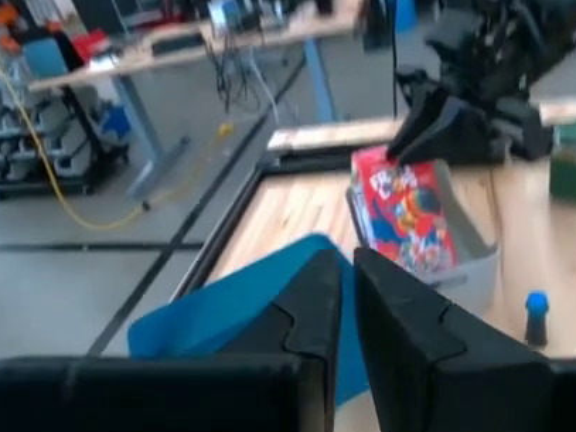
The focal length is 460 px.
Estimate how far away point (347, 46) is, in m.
4.146
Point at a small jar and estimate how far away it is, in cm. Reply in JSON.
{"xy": [573, 153], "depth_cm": 54.6}
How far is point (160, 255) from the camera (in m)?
2.233
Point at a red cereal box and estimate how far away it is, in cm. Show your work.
Location: (394, 193)
Edge pixels: (356, 226), (441, 206)
Size in the image = √((441 - 356)² + (226 - 206)²) = 87 px
Real size ≈ 8.6 cm
Depth = focal length · real size / size in the image = 460 · 8.6 / 87 = 45.5 cm
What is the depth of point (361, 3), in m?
2.138
